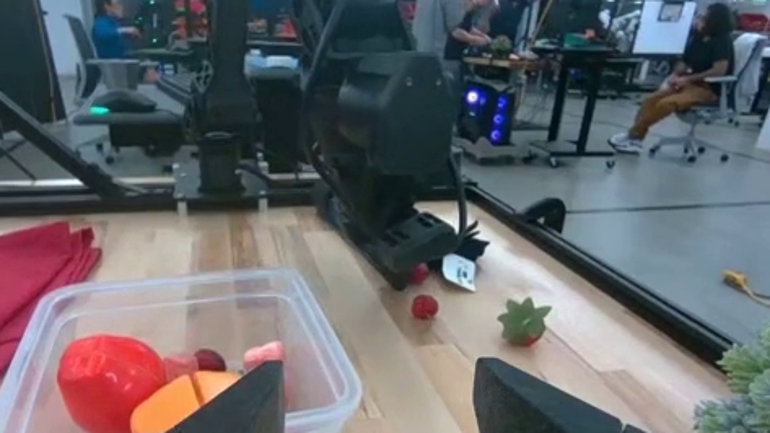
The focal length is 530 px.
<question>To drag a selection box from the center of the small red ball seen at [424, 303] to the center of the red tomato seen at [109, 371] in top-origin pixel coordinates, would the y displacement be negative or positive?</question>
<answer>positive</answer>
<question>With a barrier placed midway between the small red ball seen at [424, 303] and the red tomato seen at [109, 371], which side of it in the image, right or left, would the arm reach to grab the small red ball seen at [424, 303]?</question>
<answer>right</answer>
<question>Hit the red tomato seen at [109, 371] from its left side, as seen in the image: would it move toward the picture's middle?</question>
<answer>yes</answer>
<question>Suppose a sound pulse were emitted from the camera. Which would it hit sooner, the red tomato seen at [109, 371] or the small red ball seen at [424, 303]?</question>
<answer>the red tomato</answer>
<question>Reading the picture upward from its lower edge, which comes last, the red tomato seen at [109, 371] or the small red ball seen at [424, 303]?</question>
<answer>the small red ball</answer>
